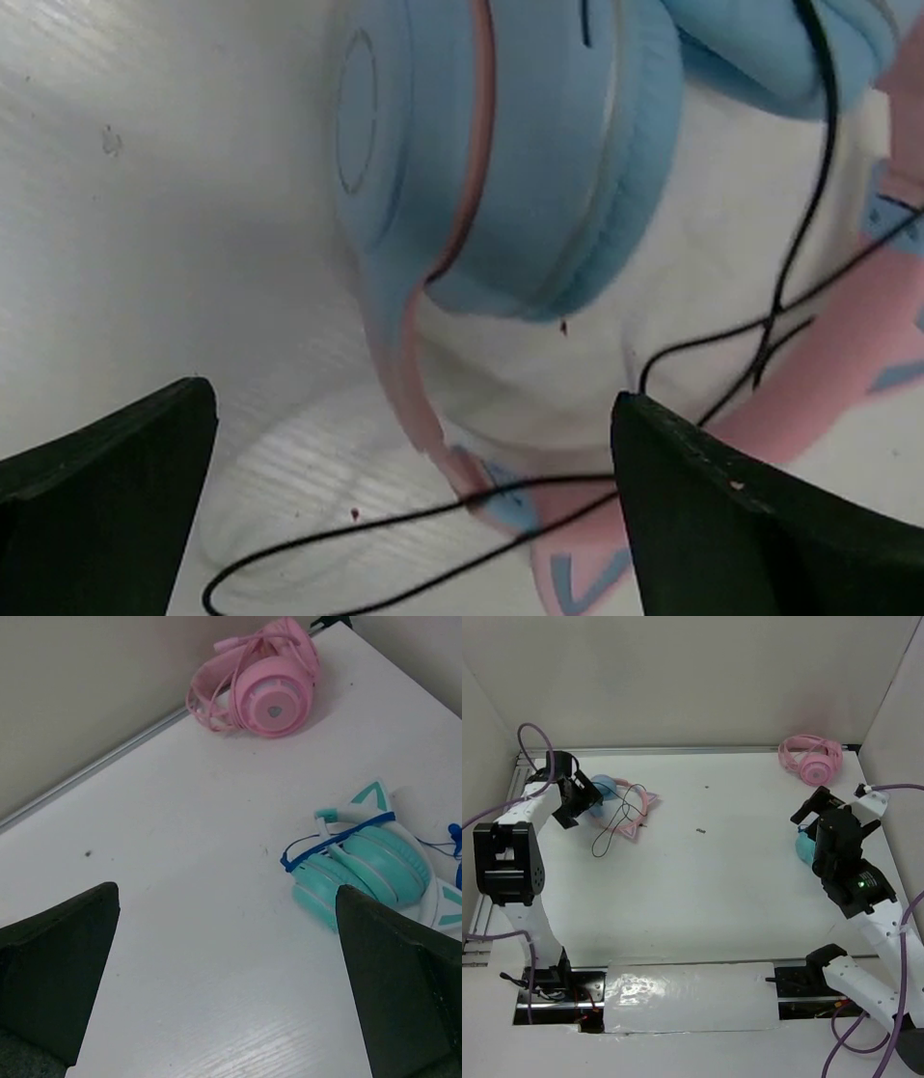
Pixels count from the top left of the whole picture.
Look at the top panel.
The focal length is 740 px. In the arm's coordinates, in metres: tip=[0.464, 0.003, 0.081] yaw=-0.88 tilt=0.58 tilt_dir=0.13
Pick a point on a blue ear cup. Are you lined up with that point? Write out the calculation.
Blue ear cup: pixel (503, 127)
Spot straight below the gripper: (342, 293)
Gap right in the image ≈ 0.015 m
Gap up in the image ≈ 0.055 m
Image right, in the arm's axes = (cos(yaw), sin(yaw)) = (cos(-0.88), sin(-0.88)) = (0.637, -0.771)
Image up, in the arm's axes = (-sin(yaw), cos(yaw)) = (0.771, 0.637)
Move = gap right · image right + gap up · image up = 0.015 · (0.637, -0.771) + 0.055 · (0.771, 0.637) = (0.052, 0.023) m
Target = tip + move = (0.464, 0.003) + (0.052, 0.023) = (0.516, 0.026) m
Length of the move = √(0.052² + 0.023²) = 0.057 m
Lined up (within 0.02 m)? 0.057 ≥ 0.02, so no
